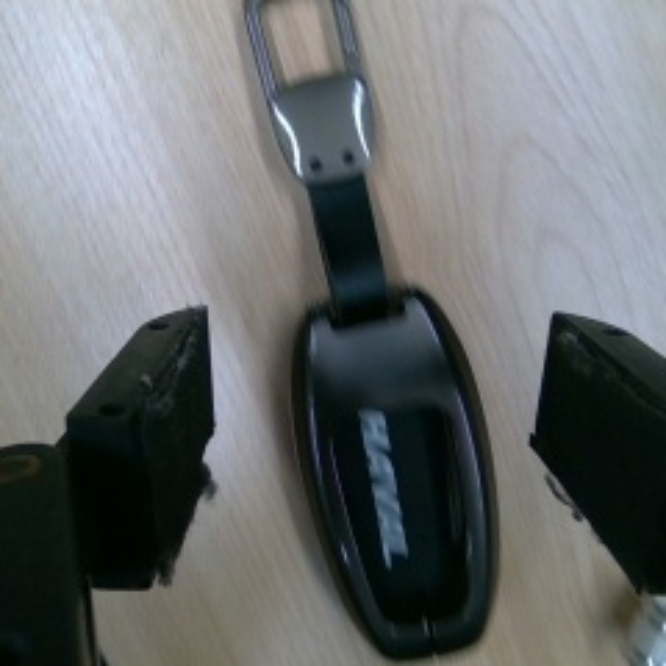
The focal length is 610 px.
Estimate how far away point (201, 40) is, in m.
0.126
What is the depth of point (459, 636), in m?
0.139
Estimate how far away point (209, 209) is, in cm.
13.3
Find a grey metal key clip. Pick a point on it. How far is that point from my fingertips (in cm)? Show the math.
Where the fingertips would meet: at (374, 367), depth: about 11.2 cm
Grey metal key clip: at (320, 106), depth: about 12.4 cm
Ahead = object depth - fingertip depth = 12.4 - 11.2 = 1.2 cm
Right of the fingertips: about -1.0 cm
Down from the fingertips: about -5.3 cm
Straight-line distance = sqrt(ahead^2 + right^2 + down^2) = sqrt(1.2^2 + (-1.0)^2 + (-5.3)^2) = 5.5 cm
